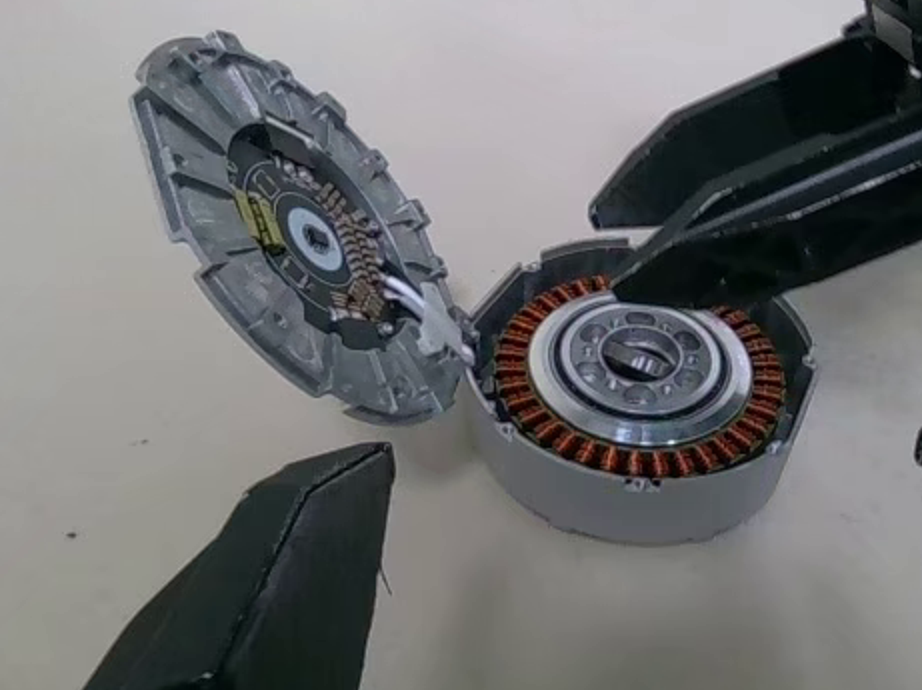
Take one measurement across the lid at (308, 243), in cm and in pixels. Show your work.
Physical span ≈ 7.4 cm
Edges: (157, 48), (439, 413)
Span in the image = √((439 - 157)² + (413 - 48)²) = 461 px
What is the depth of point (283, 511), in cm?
7.6
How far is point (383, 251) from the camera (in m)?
0.155
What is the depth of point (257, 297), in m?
0.115
